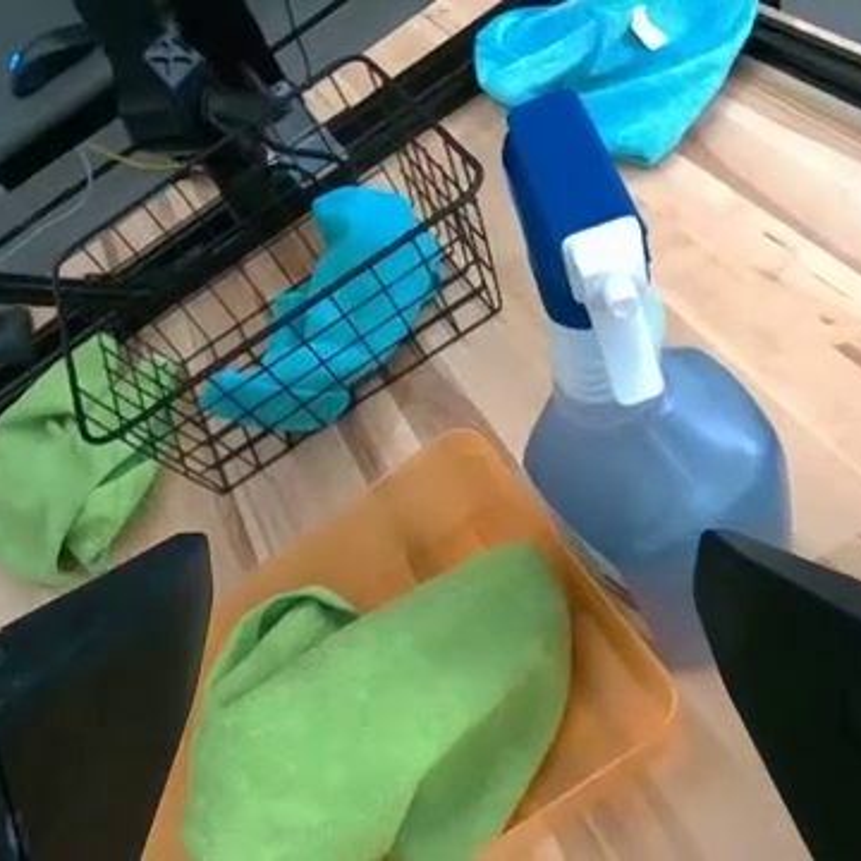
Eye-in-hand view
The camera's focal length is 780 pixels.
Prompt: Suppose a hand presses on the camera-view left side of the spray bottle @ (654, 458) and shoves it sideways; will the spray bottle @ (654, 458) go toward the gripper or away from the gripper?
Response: away from the gripper

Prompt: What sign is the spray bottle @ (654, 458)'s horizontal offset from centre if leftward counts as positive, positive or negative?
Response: negative

